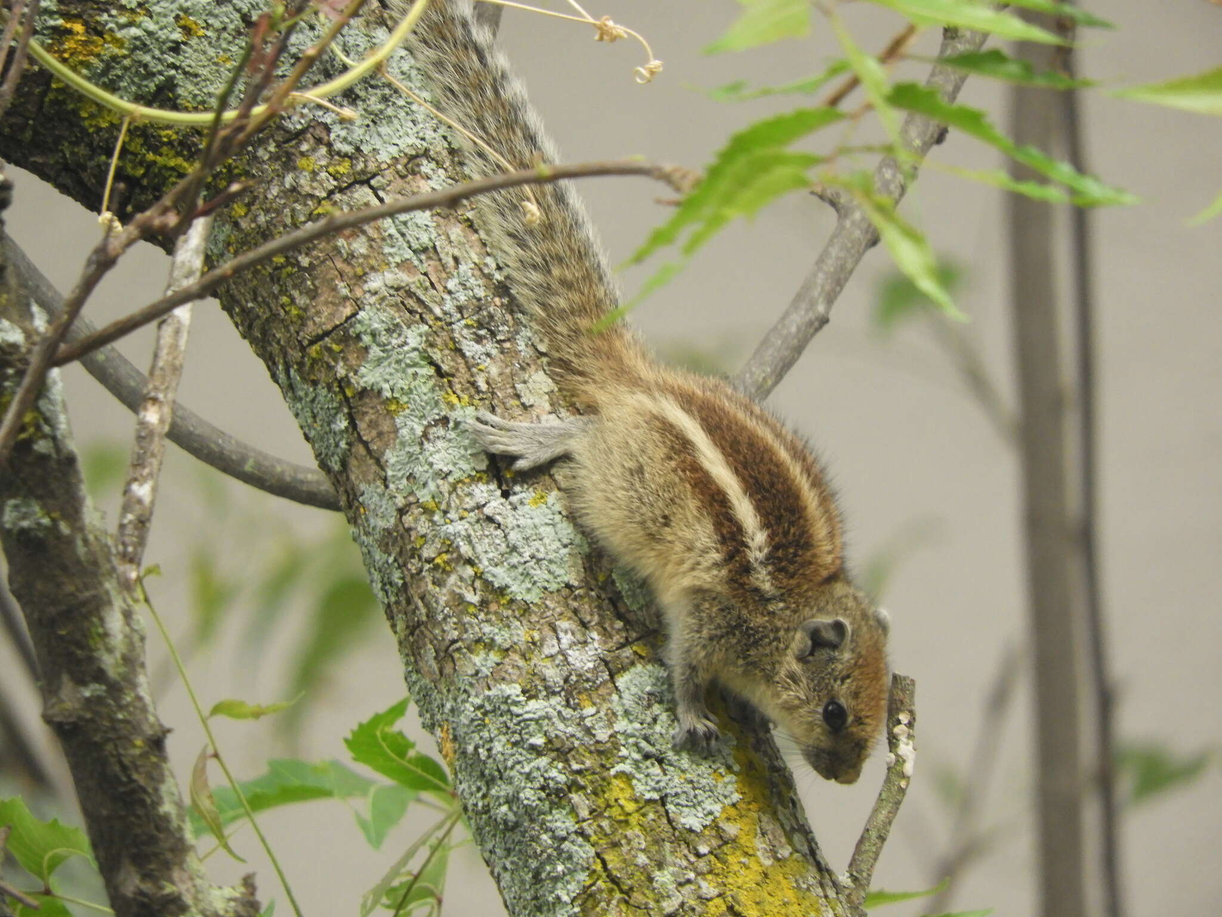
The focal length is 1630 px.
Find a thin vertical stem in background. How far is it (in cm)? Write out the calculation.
Location: (159, 408)
Edge pixels: (122, 583), (196, 220)
Size in the image = √((196 - 122)² + (583 - 220)²) = 370 px
True size ≈ 11.7 cm
Distance from the camera = focal length × true size / size in the image = 1630 × 11.7 / 370 = 51.5 cm
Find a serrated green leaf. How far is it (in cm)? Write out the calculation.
Location: (1005, 144)
Edge pixels: (892, 88), (1129, 203)
Size in the image = √((1129 - 892)² + (203 - 88)²) = 263 px
True size ≈ 6.2 cm
Distance from the camera = focal length × true size / size in the image = 1630 × 6.2 / 263 = 38.4 cm
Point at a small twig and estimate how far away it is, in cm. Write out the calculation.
Location: (346, 224)
Edge pixels: (53, 361), (669, 170)
Size in the image = √((669 - 53)² + (361 - 170)²) = 645 px
True size ≈ 17.2 cm
Distance from the camera = focal length × true size / size in the image = 1630 × 17.2 / 645 = 43.5 cm
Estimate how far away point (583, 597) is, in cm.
66.4
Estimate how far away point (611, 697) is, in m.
0.65
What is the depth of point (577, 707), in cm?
63.6
